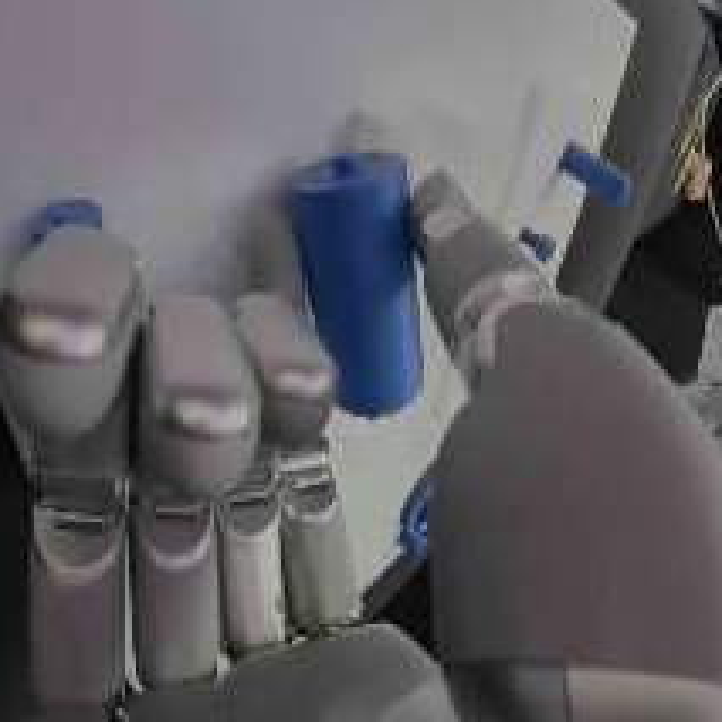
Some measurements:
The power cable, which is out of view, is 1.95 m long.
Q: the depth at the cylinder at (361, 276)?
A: I'd estimate 126 mm.
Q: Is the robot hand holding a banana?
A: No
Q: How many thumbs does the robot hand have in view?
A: One
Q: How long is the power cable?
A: 1.95 m
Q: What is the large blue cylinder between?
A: The robot's thumb and fingers
